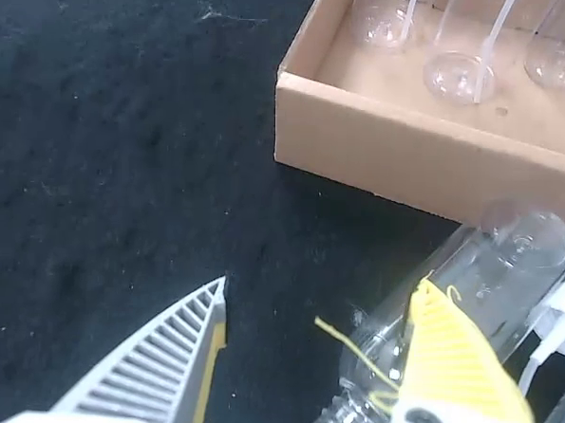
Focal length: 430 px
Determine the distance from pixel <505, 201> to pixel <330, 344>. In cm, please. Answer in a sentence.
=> Measured in 3D, the distance from pixel <505, 201> to pixel <330, 344> is 10.0 cm.
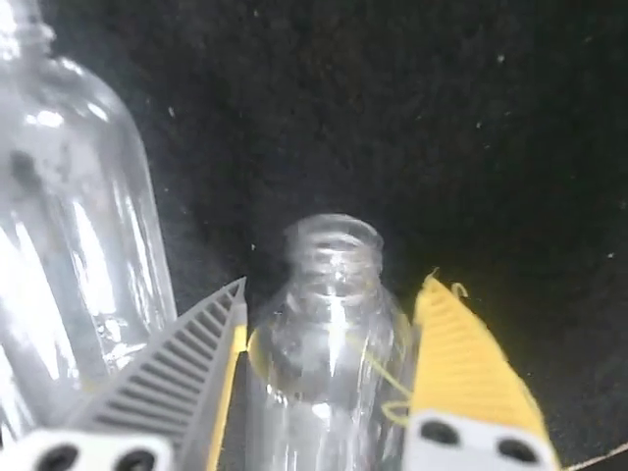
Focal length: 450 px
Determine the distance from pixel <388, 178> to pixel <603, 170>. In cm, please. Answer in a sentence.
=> Measured in 3D, the distance from pixel <388, 178> to pixel <603, 170> is 5.5 cm.
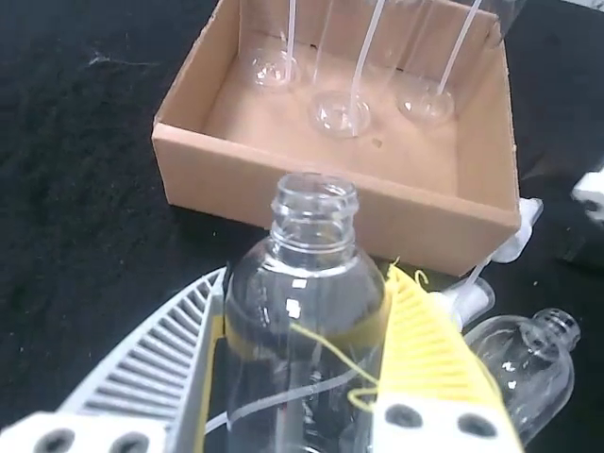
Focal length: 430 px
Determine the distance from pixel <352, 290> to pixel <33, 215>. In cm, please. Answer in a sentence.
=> Measured in 3D, the distance from pixel <352, 290> to pixel <33, 215> is 18.2 cm.
